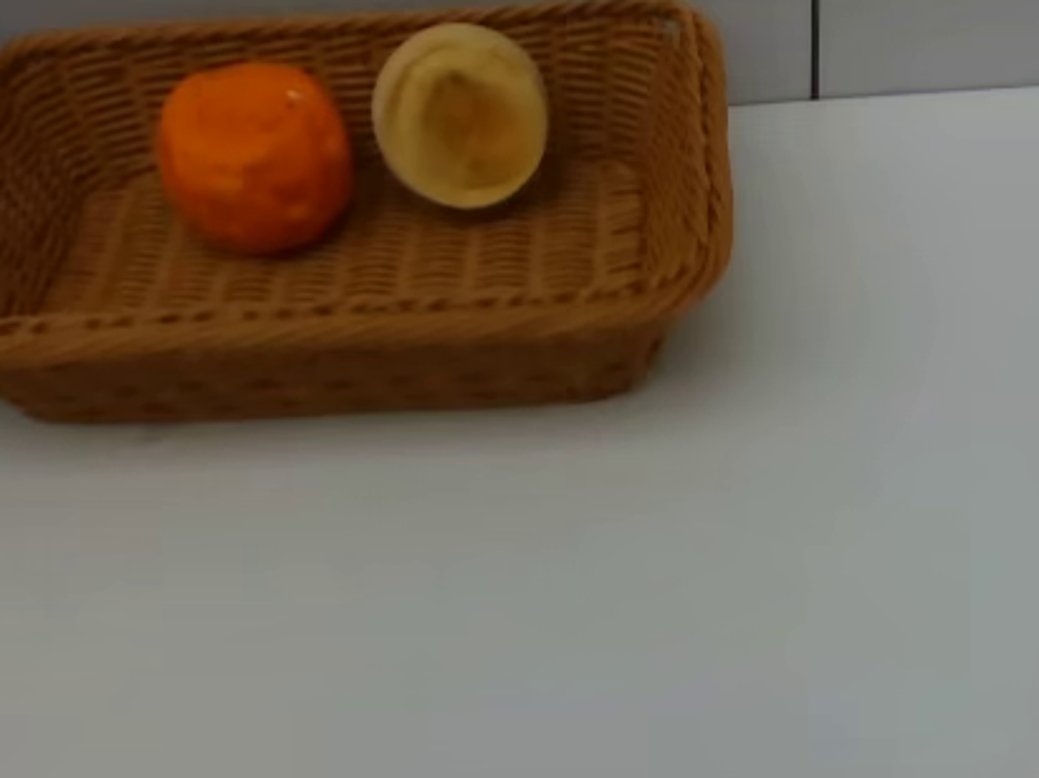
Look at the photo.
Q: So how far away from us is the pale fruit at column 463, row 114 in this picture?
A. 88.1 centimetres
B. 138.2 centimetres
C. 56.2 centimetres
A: C.
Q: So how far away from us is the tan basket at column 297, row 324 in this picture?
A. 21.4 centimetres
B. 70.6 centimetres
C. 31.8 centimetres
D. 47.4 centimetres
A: D.
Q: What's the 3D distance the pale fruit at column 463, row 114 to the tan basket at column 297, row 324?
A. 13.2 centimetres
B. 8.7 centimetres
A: A.
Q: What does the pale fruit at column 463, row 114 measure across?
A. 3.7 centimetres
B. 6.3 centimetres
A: B.
